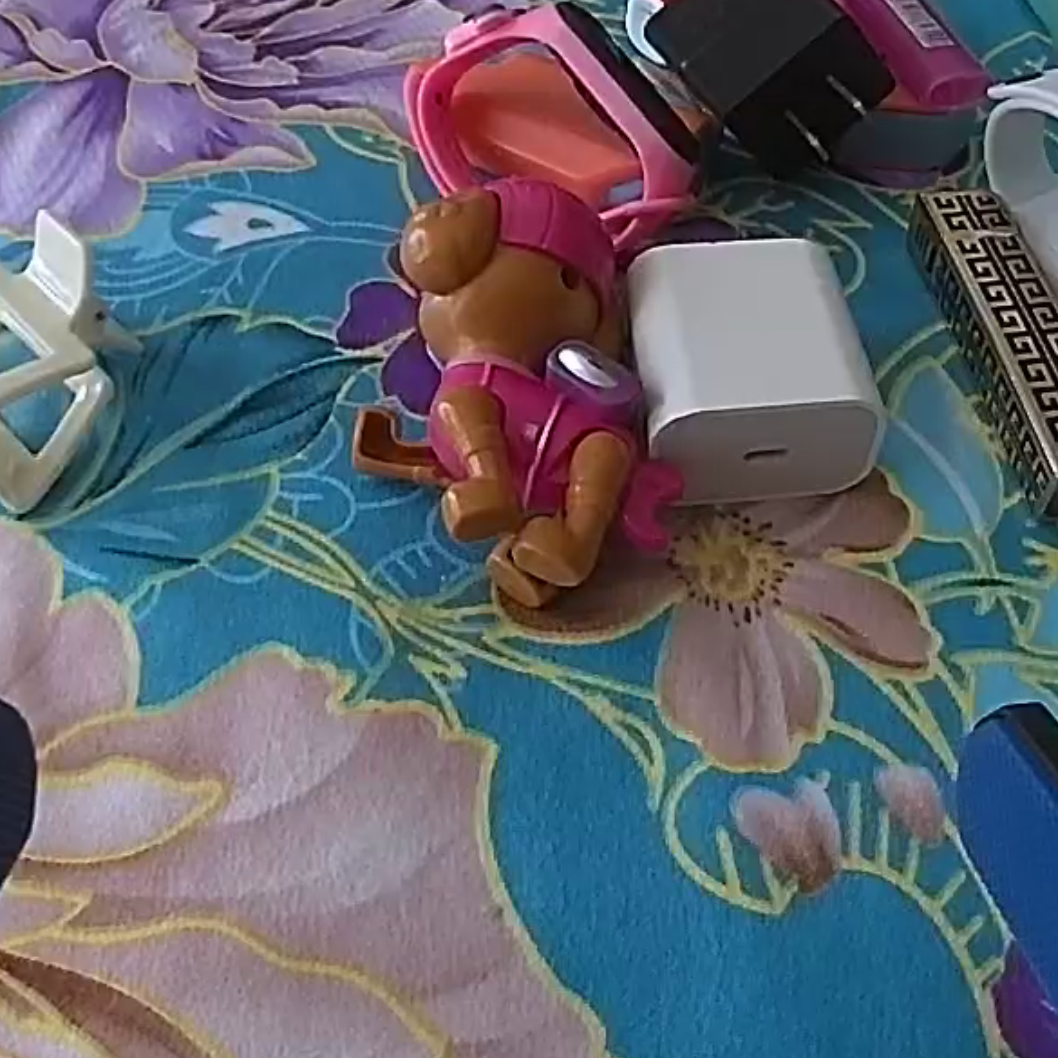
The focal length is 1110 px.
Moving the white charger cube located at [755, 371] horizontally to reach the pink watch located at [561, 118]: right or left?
left
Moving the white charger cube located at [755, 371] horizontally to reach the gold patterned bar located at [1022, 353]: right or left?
right
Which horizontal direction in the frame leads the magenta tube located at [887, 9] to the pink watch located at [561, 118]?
left
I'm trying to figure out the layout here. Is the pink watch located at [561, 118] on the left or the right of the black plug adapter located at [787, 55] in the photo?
left
